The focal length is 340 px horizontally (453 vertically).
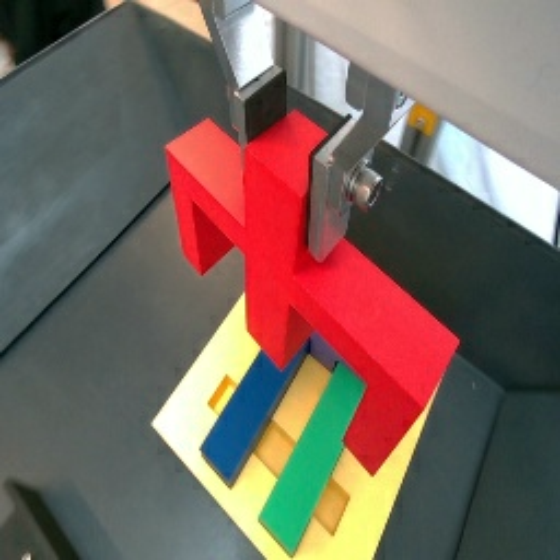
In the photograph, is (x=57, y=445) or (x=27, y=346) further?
(x=27, y=346)

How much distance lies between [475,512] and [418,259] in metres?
0.22

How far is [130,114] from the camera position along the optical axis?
534 millimetres

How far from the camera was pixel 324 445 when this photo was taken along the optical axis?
32.2 cm

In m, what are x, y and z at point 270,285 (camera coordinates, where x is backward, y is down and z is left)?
(-0.169, 0.002, 0.002)

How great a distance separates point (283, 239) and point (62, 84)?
498 millimetres

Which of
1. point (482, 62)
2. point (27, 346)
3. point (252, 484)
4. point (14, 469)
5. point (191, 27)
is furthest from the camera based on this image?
point (191, 27)

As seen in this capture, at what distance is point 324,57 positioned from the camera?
53.2 cm

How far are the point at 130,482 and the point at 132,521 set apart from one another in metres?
0.03

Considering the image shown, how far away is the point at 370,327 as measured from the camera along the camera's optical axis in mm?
140

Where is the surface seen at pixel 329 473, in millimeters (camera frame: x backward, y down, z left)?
(-312, 134, -51)

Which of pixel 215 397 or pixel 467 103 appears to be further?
pixel 215 397

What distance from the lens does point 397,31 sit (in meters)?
0.07

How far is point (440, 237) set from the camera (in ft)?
1.30

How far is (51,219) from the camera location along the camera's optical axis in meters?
0.47

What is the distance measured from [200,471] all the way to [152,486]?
83 mm

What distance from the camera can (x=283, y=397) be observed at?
367 millimetres

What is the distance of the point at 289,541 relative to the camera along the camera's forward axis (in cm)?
28.9

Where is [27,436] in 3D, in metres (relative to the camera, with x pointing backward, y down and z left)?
(-0.402, 0.140, 0.293)

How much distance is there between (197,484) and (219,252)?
0.24 meters

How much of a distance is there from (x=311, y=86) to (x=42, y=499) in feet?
1.85

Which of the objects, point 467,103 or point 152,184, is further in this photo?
point 152,184

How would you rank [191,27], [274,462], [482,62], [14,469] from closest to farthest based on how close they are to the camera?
1. [482,62]
2. [274,462]
3. [14,469]
4. [191,27]
